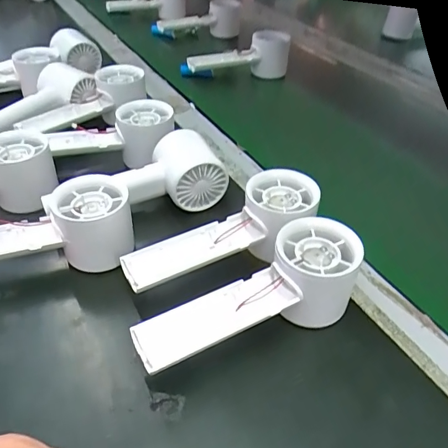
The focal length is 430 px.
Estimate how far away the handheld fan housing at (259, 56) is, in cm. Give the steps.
Endpoints: (180, 65), (286, 70)
True size ≈ 15.8 cm
Size in pixels = √((286 - 180)² + (70 - 65)²) = 106 px
Depth = focal length · true size / size in pixels = 430 · 15.8 / 106 = 64.1 cm
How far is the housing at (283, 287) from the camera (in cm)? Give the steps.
Endpoints: (149, 374), (357, 237)
True size ≈ 16.5 cm
Size in pixels = √((357 - 149)² + (374 - 237)²) = 249 px
Depth = focal length · true size / size in pixels = 430 · 16.5 / 249 = 28.5 cm
